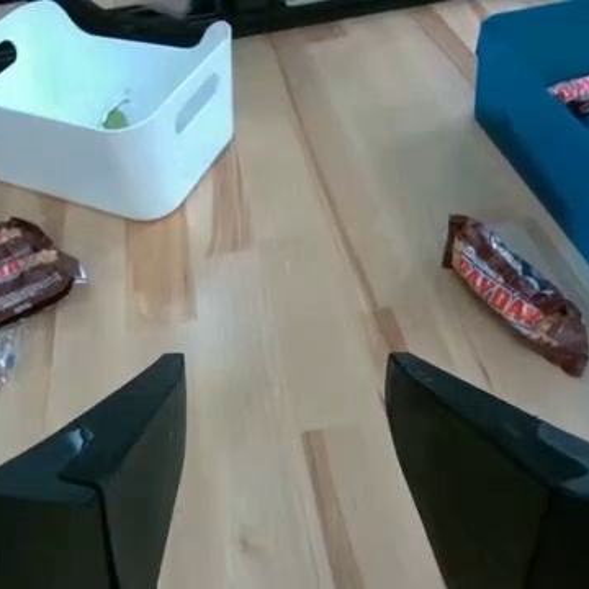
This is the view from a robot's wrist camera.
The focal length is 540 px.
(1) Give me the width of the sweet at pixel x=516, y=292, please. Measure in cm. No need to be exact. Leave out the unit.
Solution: 3
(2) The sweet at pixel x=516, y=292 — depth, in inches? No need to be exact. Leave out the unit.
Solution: 11
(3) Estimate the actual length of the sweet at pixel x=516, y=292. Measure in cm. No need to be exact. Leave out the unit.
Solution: 9
